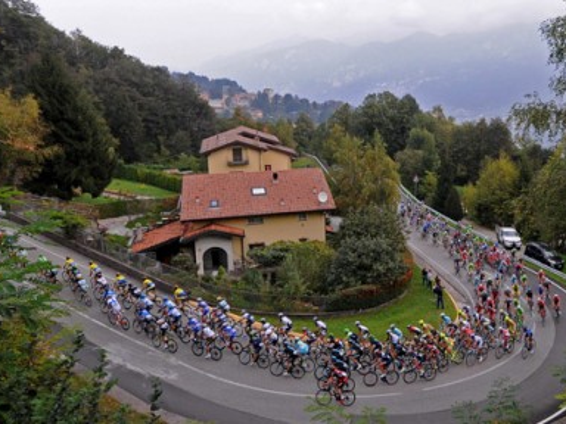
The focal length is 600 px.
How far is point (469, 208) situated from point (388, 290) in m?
29.4

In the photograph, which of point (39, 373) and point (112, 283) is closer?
point (39, 373)

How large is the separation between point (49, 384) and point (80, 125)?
35.3m

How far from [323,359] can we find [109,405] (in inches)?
323

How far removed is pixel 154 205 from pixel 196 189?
10.3 metres

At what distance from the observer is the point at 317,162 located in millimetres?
71948

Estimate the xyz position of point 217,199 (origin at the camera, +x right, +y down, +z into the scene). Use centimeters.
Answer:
(-372, -72, 3450)

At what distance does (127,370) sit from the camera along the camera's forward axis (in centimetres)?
1925

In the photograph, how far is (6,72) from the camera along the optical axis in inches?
2828

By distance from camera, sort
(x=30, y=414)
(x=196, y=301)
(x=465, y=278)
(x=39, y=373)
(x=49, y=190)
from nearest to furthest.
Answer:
(x=30, y=414), (x=39, y=373), (x=196, y=301), (x=465, y=278), (x=49, y=190)

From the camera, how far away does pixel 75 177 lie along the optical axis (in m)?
40.7

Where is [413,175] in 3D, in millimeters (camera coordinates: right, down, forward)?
(15781, -4371, 71083)

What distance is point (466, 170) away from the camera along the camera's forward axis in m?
72.2

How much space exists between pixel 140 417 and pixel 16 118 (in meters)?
31.2

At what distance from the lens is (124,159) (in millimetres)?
74139

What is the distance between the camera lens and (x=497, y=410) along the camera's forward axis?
10.8 meters

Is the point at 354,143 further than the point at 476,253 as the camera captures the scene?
Yes

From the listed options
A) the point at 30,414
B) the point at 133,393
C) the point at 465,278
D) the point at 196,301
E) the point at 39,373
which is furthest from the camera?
the point at 465,278

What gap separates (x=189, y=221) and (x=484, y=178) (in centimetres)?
3056

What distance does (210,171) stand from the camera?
46.2m

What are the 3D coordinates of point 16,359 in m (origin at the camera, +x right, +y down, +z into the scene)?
(-3.30, 1.84, 7.69)

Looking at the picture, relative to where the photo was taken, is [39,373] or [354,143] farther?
[354,143]

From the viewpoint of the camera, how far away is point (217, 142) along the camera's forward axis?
47610 mm
